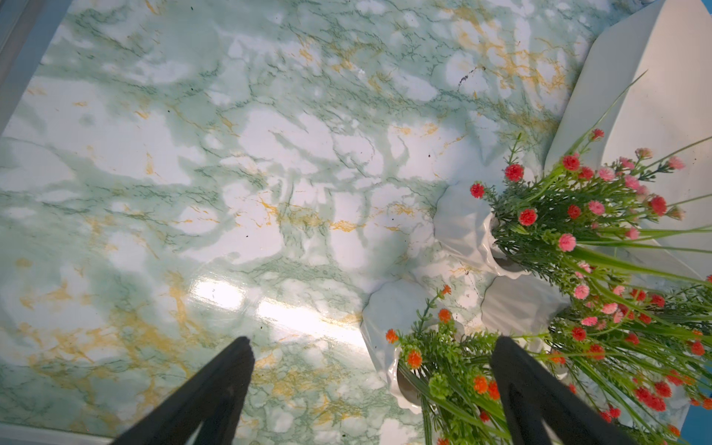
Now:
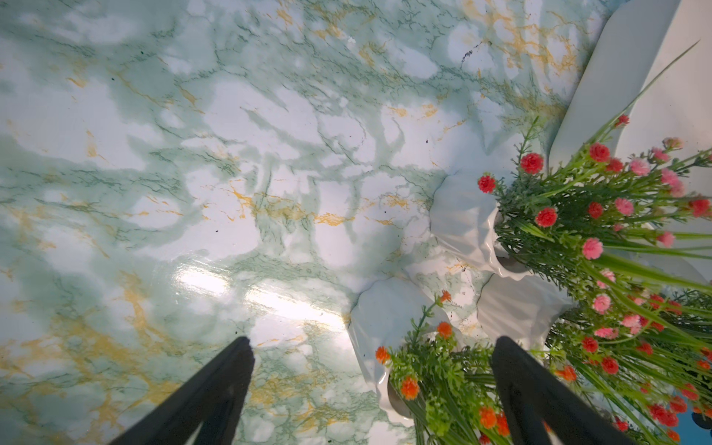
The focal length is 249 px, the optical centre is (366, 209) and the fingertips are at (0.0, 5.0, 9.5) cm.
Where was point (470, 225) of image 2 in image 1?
[469, 228]
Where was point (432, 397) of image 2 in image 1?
[434, 374]
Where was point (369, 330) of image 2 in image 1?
[380, 325]
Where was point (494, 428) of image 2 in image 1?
[485, 393]
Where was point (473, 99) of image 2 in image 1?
[470, 118]
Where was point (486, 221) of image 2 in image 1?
[482, 224]
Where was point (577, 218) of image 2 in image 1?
[560, 219]
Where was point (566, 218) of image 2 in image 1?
[551, 220]
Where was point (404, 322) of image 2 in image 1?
[411, 316]
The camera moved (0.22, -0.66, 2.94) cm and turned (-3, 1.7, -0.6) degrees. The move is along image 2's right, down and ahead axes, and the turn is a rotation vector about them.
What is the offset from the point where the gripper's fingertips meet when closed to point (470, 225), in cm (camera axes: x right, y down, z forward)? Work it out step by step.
Match in image 1: (469, 228)
Lens distortion: small
Corrected for the turn = (469, 228) rotated by (3, -1.7, 0.6) degrees = (460, 216)
Shift in x = 460 - 470 = -10 px
Pixels from centre = 460 - 366 = 94 px
Depth = (focal length × move right - pixels from centre × move ahead) / shift = (249 × 0.22 - 94 × 2.94) / (-10) = (54.78 - 276.36) / (-10) = -221.58 / (-10) = 22.2 cm
Right of the camera = (x - centre x) × depth / focal length = (470 - 366) × 22.2 / 249 = 9.3 cm
Down from the camera = (y - centre y) × depth / focal length = (225 - 209) × 22.2 / 249 = 1.4 cm
Offset = (right, down, depth) - fingertips = (9.3, 1.4, 22.2) - (0.0, 5.0, 9.5) = (9.3, -3.6, 12.7) cm
Between the fingers? no
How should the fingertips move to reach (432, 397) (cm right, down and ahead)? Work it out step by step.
Match in image 1: (434, 374)
Lens distortion: small
Corrected for the turn = (434, 374) rotated by (3, -1.7, 0.6) degrees = (422, 355)
Shift in y = 355 - 397 = -42 px
Pixels from centre = 355 - 209 = 146 px
Depth = (focal length × move down - pixels from centre × move ahead) / shift = (249 × (-0.66) - 146 × 2.94) / (-42) = (-164.34 - 429.24) / (-42) = -593.58 / (-42) = 14.1 cm
Right of the camera ≈ 3.7 cm
Down from the camera ≈ 10.0 cm
Offset = (right, down, depth) - fingertips = (3.7, 10.0, 14.1) - (0.0, 5.0, 9.5) = (3.7, 5.0, 4.6) cm
Between the fingers? no
